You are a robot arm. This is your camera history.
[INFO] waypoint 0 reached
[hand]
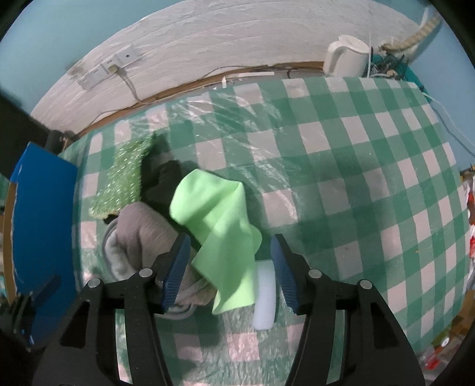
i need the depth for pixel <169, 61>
About 57.7 cm from the camera.
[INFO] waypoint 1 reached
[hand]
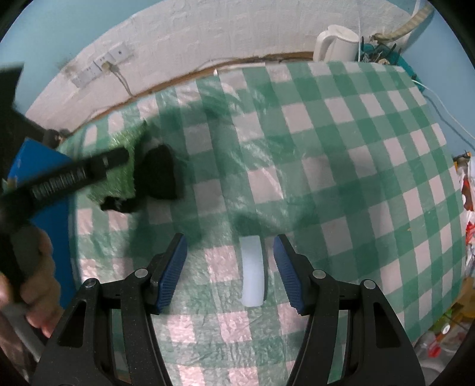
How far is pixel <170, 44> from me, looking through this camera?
It's about 51.6 cm away.
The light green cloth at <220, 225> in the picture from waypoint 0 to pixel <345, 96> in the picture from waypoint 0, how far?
Looks like 21.8 cm.
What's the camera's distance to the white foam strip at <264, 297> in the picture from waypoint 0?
I'd estimate 14.6 cm.
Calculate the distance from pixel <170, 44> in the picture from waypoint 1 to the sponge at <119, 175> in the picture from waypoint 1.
approx 67.9 cm
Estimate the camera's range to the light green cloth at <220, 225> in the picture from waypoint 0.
15.2 cm, roughly.
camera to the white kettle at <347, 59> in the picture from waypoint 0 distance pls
About 39.8 cm from the camera.
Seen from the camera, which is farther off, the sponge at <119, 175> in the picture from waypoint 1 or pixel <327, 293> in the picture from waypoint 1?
The sponge at <119, 175> in the picture from waypoint 1 is more distant.
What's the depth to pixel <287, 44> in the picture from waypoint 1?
Pixel <287, 44> in the picture from waypoint 1 sits about 56.6 cm away.
